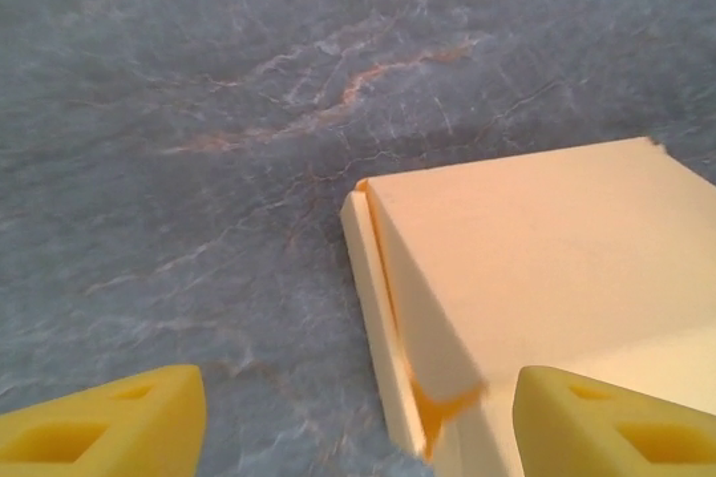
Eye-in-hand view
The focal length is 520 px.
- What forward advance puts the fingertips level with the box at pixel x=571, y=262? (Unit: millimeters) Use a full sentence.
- The forward offset of the box at pixel x=571, y=262 from the gripper's fingertips along the approach axis is 84 mm.
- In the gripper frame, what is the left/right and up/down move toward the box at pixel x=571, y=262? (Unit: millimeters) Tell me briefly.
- Go 73 mm to the right and 27 mm down.
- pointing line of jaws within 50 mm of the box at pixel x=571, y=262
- No
